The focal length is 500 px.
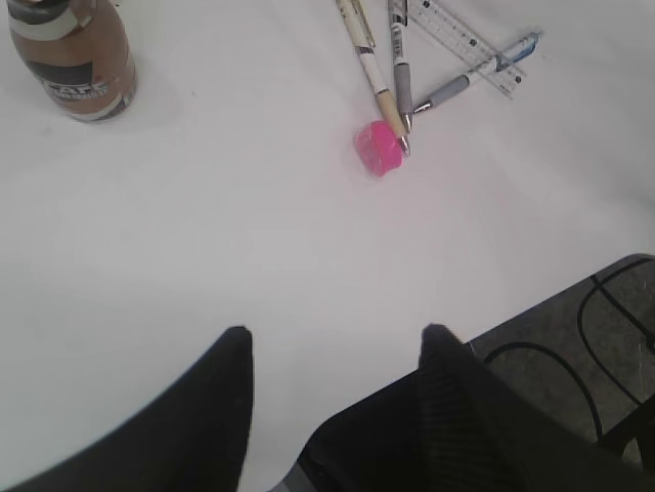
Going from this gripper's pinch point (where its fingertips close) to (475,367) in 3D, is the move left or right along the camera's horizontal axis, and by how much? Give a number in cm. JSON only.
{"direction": "right", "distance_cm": 2.6}

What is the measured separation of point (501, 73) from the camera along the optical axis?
430 millimetres

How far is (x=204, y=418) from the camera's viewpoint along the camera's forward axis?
0.080 meters

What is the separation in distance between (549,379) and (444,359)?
4.787 feet

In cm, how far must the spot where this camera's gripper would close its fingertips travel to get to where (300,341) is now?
25.5

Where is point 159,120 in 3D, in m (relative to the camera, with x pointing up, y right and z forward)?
(0.077, -0.121, 0.359)

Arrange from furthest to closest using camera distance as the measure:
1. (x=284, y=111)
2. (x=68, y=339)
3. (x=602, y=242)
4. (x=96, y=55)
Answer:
(x=602, y=242)
(x=284, y=111)
(x=68, y=339)
(x=96, y=55)

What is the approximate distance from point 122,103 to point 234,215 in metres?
0.105

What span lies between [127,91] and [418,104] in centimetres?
22.1

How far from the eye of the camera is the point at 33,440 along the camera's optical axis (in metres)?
0.320

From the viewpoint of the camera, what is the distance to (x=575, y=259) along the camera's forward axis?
436 millimetres

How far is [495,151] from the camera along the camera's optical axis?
0.425 m

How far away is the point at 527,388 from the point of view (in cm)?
136.5

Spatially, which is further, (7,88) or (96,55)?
(7,88)

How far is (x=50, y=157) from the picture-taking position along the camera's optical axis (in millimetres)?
339

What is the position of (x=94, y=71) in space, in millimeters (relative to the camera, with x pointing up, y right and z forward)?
(87, -129, 279)

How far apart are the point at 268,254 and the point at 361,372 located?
11.3 cm

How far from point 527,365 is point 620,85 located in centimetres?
107.1

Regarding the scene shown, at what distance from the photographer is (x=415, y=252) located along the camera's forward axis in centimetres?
39.9

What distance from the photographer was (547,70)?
17.54 inches

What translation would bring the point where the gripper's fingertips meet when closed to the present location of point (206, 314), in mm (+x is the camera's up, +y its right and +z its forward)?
(-28, -89, 234)

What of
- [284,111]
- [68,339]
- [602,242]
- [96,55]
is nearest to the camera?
[96,55]

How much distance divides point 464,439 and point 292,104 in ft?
1.080

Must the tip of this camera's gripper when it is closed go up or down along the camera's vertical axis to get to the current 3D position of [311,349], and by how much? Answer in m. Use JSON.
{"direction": "down", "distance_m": 0.057}

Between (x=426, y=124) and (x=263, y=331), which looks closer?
(x=263, y=331)

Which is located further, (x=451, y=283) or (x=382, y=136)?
(x=451, y=283)

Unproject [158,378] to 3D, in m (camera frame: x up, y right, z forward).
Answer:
(-0.101, -0.116, 0.342)
